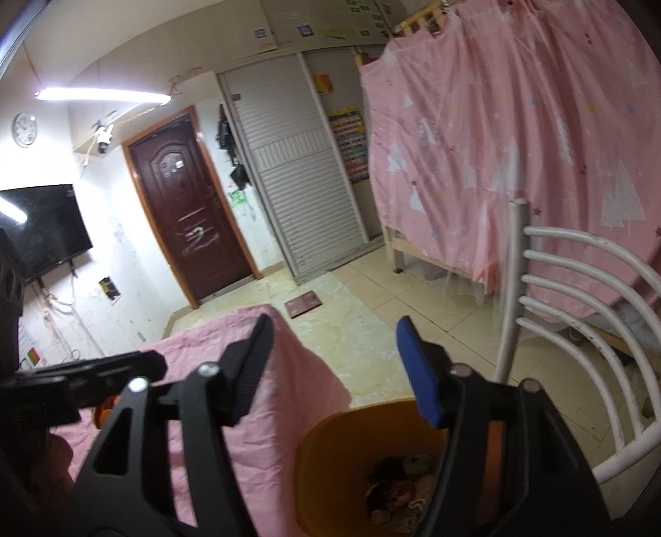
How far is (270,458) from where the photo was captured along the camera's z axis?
17.3 cm

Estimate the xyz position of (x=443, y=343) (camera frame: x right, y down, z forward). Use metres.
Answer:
(0.533, 0.407, 1.128)

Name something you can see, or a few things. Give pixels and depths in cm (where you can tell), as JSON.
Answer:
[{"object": "white shuttered wardrobe", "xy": [297, 198], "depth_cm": 204.4}, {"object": "white slatted chair", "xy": [569, 331]}, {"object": "brown door", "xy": [194, 222], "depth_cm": 240.9}, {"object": "TV", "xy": [36, 227]}]

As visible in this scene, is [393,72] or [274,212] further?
[274,212]

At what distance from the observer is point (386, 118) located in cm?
134.3

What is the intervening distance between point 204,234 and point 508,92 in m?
2.774

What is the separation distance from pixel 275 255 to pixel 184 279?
1.071m

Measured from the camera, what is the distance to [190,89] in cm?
162.0

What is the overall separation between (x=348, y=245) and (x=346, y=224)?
19.8 centimetres

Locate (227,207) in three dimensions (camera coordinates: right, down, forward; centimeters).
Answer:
(-109.9, -53.9, 239.7)

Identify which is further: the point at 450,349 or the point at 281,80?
the point at 281,80

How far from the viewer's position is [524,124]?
2.068ft

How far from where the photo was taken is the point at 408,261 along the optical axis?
180.9 cm

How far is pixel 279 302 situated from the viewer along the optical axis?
6.838 feet

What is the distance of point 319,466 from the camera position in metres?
0.273

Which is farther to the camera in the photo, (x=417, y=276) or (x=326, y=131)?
(x=326, y=131)

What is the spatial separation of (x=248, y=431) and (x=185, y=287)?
271.4 cm

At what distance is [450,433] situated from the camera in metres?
0.052
